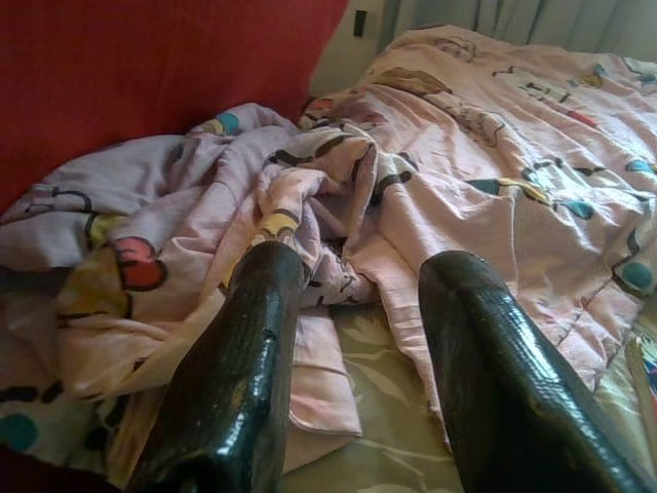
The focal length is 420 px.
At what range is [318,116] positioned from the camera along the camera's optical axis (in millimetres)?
811

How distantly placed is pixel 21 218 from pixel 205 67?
0.23m

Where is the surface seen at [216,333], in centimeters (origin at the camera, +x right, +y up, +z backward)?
(-1.8, -1.4, -6.6)

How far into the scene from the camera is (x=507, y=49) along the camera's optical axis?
1.09 meters

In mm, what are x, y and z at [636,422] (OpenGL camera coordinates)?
(235, -133, -311)

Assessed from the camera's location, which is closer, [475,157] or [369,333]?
[369,333]

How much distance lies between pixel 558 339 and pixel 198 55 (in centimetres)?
42.0

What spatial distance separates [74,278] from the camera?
26.1 centimetres

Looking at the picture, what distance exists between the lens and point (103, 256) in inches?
10.41

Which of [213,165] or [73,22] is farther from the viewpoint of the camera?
[213,165]

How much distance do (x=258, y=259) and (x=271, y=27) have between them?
46.4 centimetres

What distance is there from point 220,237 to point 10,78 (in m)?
0.16

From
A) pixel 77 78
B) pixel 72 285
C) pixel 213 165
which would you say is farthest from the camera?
pixel 213 165

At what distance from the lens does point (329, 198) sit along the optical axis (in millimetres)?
358

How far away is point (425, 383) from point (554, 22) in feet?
4.37

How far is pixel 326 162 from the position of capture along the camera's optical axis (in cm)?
36.6

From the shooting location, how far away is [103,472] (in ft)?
1.00

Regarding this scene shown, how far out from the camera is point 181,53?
0.38 metres

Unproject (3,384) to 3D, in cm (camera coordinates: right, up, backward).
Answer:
(-21.2, -8.9, -26.8)

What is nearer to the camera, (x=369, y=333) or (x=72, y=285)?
(x=72, y=285)

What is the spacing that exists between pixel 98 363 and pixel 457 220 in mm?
303

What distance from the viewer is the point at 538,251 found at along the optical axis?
39.0cm

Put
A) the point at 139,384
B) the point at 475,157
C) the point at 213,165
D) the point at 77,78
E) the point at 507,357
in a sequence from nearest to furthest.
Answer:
1. the point at 507,357
2. the point at 139,384
3. the point at 77,78
4. the point at 213,165
5. the point at 475,157
